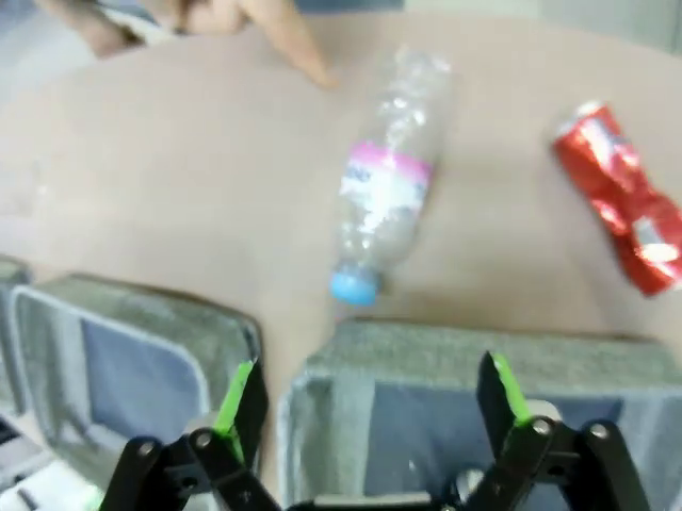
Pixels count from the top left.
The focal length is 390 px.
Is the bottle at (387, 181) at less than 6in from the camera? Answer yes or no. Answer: no
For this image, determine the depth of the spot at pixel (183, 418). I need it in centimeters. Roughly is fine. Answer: 35cm
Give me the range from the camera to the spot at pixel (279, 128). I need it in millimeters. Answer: 297mm
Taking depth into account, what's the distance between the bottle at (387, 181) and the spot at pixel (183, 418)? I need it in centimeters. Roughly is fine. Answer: 30cm
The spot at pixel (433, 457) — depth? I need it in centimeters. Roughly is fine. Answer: 28cm
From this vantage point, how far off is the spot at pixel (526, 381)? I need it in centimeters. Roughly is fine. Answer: 19cm
